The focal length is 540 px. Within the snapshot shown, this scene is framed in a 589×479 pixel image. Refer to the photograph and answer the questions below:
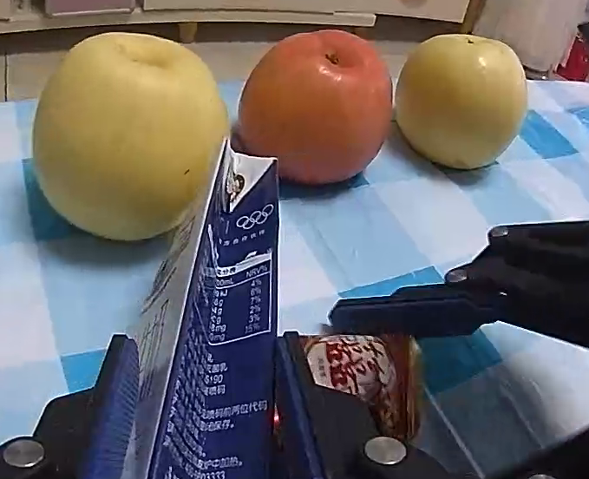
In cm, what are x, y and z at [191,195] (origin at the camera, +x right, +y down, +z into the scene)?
(-3.7, -1.6, 18.7)

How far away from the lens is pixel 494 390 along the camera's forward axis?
0.201m

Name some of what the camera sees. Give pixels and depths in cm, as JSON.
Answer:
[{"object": "red apple", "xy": [313, 104], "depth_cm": 22.8}, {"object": "flattened blue-and-white milk carton", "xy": [235, 252], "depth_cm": 15.0}, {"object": "large yellow apple", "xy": [127, 139], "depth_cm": 16.9}, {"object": "wrapper", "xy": [356, 364], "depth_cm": 16.1}, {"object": "smaller yellow apple", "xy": [461, 100], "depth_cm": 27.0}]

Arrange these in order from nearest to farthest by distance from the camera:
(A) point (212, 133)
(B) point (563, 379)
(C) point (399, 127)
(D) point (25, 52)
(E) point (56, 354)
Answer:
(E) point (56, 354), (A) point (212, 133), (B) point (563, 379), (C) point (399, 127), (D) point (25, 52)

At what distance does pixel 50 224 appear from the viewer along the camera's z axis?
0.671 feet

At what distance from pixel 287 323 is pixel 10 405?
104 mm

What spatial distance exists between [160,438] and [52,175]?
11.1 cm

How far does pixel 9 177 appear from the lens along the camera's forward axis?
8.57 inches

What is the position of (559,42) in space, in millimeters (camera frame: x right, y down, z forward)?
(986, -687, 1672)

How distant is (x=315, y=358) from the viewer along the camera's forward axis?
6.32 inches

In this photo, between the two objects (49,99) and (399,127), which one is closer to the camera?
(49,99)

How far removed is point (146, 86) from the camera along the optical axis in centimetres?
17.1

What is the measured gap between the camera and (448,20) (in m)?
1.623

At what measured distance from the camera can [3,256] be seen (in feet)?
0.612

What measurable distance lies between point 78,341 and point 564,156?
14.01 inches

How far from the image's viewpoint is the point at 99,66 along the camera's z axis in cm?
16.7

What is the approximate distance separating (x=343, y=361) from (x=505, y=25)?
5.986 ft

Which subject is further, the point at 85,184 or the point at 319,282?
the point at 319,282
